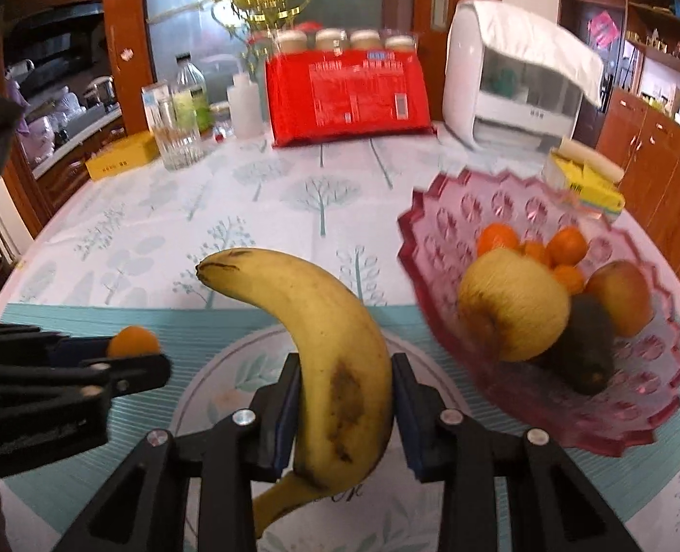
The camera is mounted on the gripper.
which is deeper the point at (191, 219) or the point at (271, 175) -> the point at (271, 175)
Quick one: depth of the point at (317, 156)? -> 42.3 centimetres
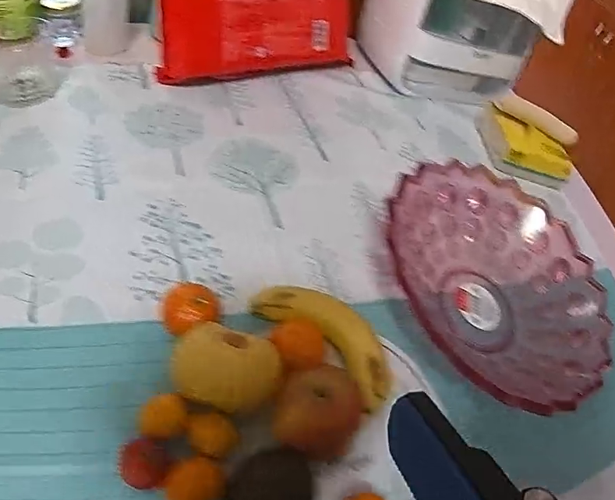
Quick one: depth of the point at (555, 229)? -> 49.9 centimetres
